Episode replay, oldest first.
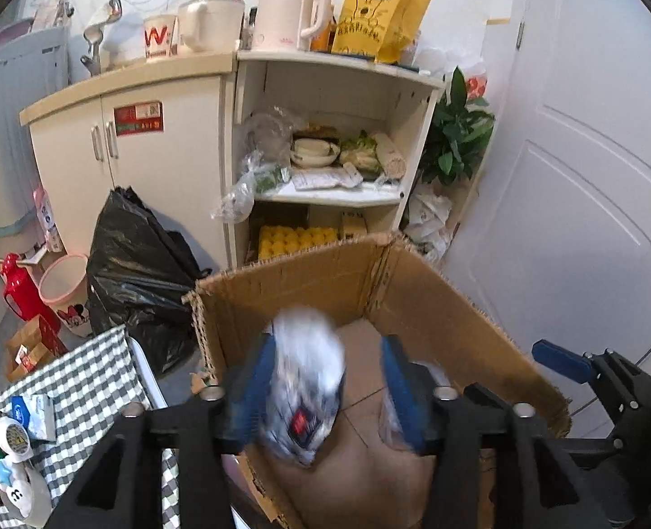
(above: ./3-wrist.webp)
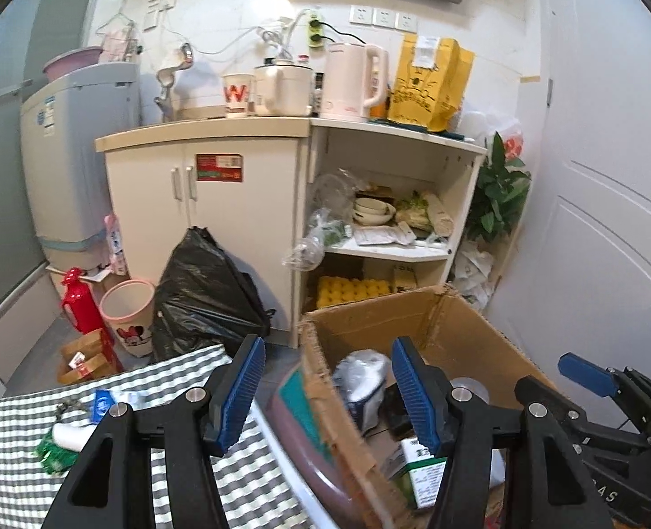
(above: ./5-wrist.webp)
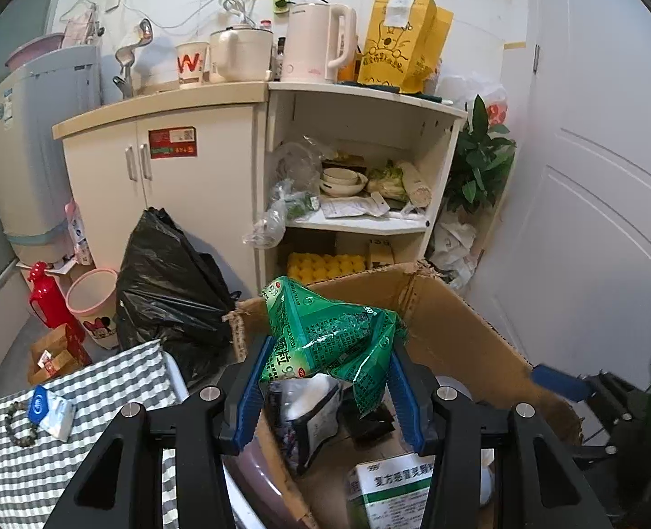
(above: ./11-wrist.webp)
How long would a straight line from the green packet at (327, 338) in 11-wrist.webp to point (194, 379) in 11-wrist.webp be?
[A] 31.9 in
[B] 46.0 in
A

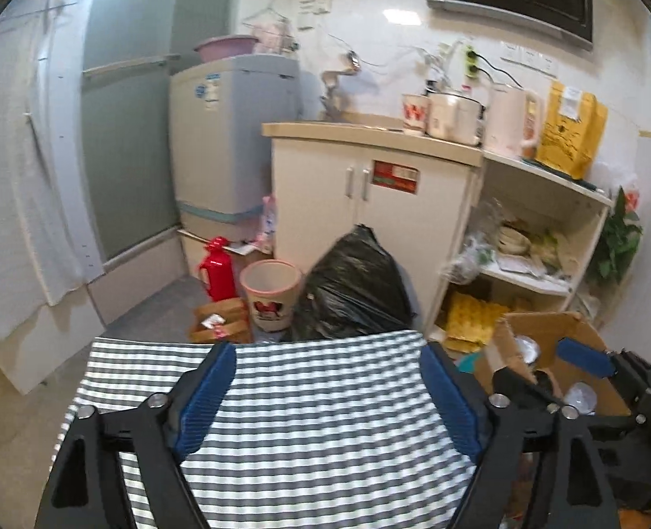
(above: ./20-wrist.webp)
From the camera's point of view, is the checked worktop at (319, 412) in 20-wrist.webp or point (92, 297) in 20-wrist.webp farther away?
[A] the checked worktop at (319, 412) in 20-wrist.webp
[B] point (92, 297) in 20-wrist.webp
B

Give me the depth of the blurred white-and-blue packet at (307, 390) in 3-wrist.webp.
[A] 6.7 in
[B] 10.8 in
A

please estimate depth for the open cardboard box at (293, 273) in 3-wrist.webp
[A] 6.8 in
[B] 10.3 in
B

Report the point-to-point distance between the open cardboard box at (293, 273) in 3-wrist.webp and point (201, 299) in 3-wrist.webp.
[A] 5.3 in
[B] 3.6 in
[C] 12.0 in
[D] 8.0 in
B

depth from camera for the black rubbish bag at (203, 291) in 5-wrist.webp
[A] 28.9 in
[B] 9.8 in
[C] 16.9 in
A

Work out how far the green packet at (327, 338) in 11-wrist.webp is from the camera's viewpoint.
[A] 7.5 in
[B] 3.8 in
B

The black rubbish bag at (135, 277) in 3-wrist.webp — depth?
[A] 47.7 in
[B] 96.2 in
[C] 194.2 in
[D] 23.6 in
D

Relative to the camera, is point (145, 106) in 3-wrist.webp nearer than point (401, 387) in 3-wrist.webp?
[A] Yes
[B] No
B

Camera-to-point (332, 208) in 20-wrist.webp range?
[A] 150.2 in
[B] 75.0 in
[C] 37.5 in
C

